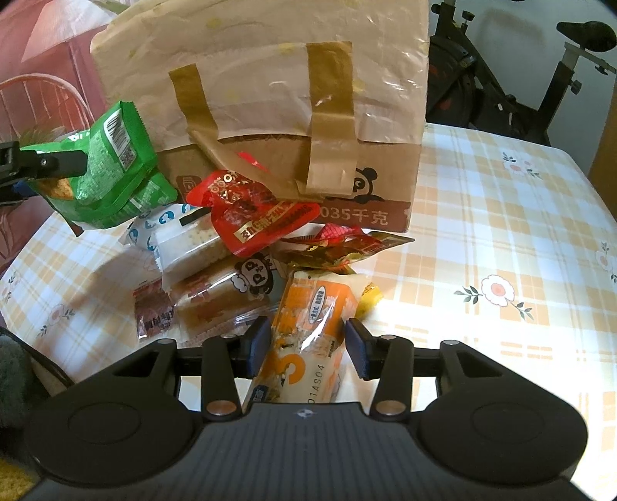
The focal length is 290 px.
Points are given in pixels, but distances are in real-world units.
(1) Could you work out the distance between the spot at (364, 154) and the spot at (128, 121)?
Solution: about 16.9 cm
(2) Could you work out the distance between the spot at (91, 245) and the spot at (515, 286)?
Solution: about 46.6 cm
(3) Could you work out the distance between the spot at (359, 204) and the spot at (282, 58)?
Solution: about 12.9 cm
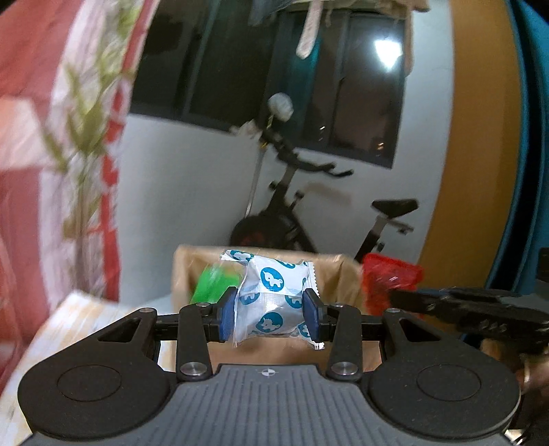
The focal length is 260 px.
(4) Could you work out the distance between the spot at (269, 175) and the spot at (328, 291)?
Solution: about 144.6 cm
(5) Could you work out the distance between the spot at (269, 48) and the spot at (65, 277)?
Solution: about 202.0 cm
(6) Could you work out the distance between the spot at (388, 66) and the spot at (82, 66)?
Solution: about 172.2 cm
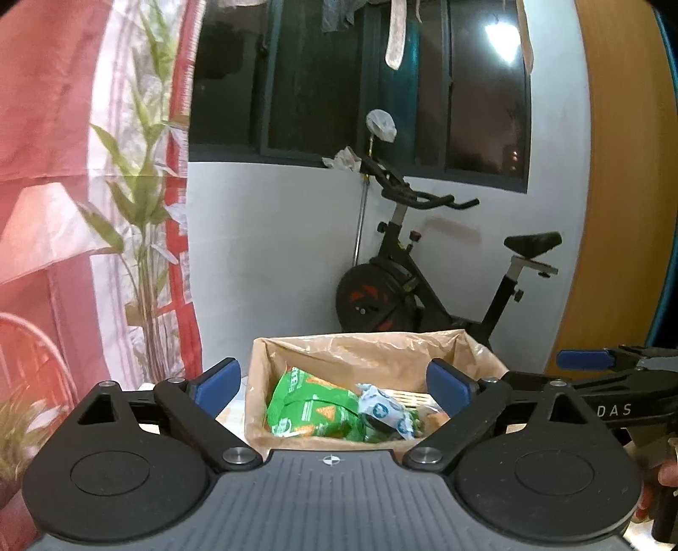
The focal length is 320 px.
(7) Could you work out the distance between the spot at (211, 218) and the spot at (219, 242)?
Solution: about 10.1 cm
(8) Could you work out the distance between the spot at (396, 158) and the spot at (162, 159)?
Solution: about 145.7 cm
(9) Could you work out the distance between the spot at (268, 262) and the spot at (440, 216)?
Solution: about 87.9 cm
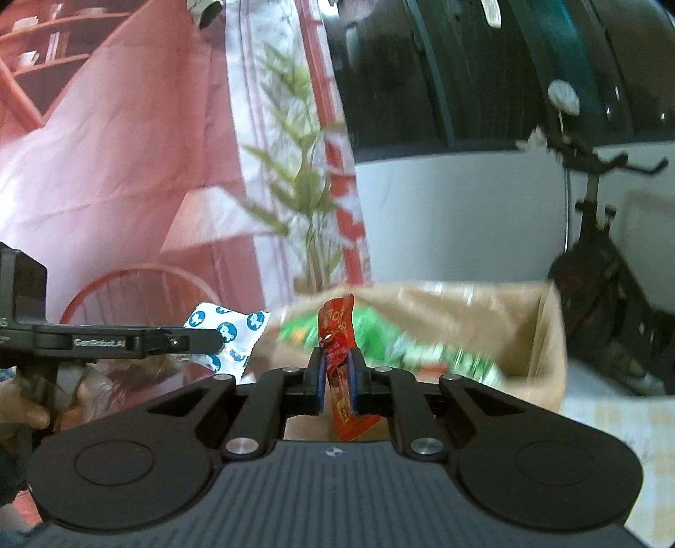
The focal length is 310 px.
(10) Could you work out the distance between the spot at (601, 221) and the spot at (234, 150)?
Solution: about 129.4 cm
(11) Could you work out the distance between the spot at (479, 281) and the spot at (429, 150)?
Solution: about 63.8 cm
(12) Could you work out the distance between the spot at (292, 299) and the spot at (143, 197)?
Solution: about 44.8 cm
